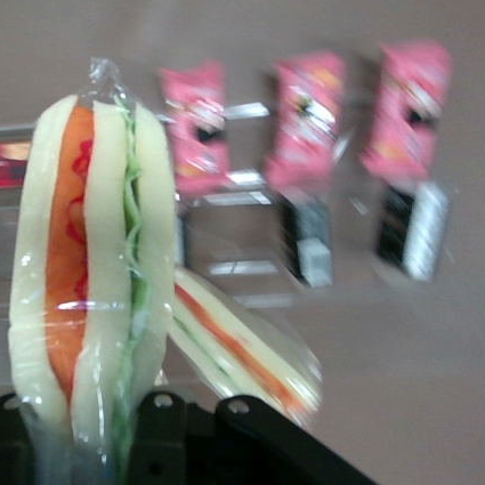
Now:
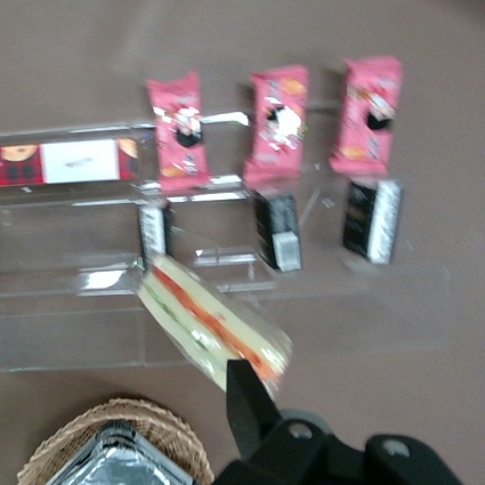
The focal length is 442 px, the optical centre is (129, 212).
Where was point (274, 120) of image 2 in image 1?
[302, 115]
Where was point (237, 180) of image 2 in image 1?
[262, 182]
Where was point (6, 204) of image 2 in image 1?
[10, 205]
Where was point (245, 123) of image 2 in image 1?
[268, 116]
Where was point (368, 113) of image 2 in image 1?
[409, 110]
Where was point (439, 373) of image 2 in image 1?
[474, 389]
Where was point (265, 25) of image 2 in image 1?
[295, 9]
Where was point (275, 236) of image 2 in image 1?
[300, 244]
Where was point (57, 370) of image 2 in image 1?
hidden
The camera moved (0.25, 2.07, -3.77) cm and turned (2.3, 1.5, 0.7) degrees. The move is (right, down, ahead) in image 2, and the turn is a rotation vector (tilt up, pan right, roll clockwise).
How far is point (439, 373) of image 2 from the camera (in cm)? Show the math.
Match in image 1: (474, 389)
Lens distortion: too large to triangulate
Depth ≈ 57.2 cm
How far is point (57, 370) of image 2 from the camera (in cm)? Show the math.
Match in image 1: hidden, so can't triangulate
Depth ≈ 59.6 cm
